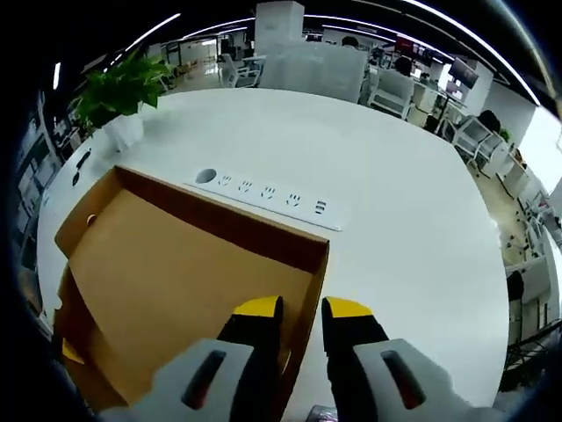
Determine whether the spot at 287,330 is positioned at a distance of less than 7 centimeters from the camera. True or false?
False
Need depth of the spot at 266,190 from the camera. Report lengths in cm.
29.5 centimeters
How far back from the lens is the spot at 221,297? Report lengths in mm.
122 millimeters
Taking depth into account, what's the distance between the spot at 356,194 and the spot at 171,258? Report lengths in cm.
28.1 centimeters
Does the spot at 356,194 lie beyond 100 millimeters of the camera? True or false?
True
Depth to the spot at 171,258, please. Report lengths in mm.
135 millimeters
